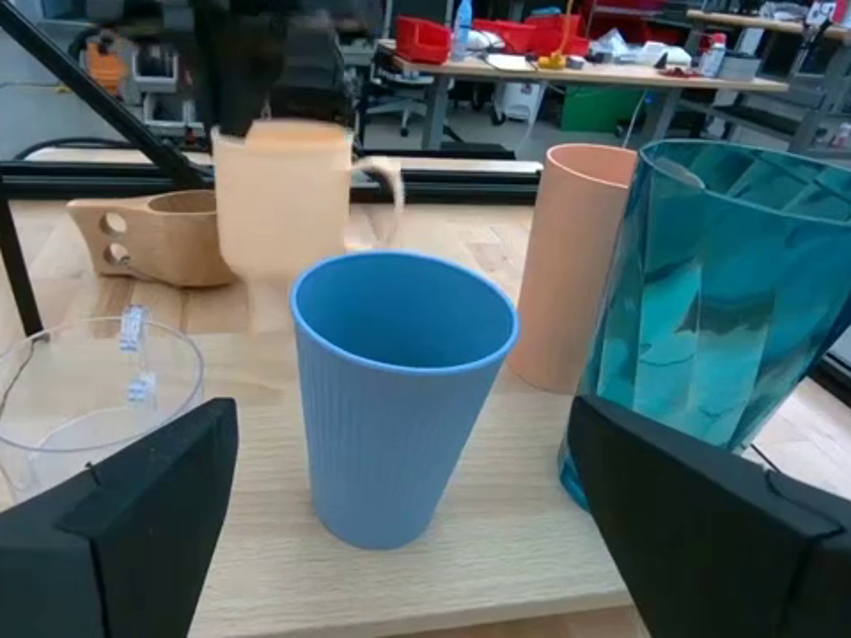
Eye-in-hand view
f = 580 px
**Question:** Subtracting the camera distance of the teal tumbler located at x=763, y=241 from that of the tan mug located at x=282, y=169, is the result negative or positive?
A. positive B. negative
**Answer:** A

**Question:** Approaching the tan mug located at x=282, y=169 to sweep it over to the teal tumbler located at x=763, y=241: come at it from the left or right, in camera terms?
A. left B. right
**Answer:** A

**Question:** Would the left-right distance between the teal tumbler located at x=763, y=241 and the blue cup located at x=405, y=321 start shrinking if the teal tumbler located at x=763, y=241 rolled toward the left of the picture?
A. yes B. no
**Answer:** A

